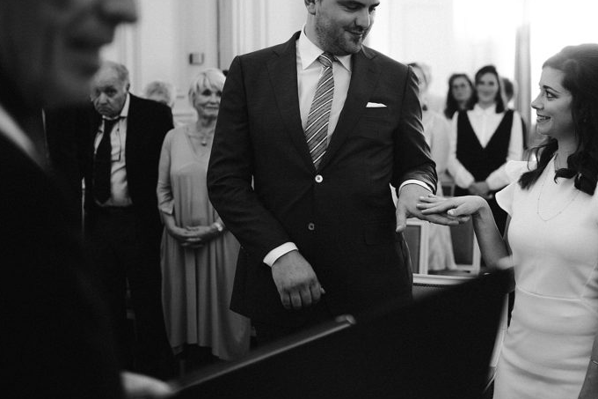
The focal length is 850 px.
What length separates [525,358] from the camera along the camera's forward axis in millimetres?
2008

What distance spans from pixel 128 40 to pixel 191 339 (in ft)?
9.10

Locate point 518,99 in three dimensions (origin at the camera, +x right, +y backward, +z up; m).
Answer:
(3.11, -11.86, 1.42)

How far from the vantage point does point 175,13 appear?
6757mm

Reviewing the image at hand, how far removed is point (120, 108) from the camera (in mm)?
4257

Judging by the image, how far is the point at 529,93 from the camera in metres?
11.9

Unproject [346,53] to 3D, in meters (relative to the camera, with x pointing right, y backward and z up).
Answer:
(0.12, -2.16, 0.37)

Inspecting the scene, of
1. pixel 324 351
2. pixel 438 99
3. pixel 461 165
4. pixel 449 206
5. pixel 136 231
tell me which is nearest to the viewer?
pixel 324 351

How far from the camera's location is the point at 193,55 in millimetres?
6705

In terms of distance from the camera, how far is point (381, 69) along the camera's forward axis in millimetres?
2205

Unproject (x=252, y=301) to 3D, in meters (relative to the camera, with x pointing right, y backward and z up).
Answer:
(-0.12, -2.18, -0.26)

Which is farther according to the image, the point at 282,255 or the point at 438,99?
the point at 438,99

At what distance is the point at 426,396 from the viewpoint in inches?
28.8

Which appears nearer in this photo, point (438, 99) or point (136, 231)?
point (136, 231)

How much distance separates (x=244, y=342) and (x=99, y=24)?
3764 millimetres

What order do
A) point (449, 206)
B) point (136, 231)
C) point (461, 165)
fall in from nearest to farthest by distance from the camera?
point (449, 206) < point (136, 231) < point (461, 165)

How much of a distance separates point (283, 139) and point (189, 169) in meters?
2.21

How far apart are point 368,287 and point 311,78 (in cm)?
56

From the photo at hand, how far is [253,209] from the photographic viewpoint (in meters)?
2.11

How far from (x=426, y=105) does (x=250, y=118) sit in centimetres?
424

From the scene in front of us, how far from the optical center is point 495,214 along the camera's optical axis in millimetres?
5771

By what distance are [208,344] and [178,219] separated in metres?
0.65

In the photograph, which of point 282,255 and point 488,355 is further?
point 282,255
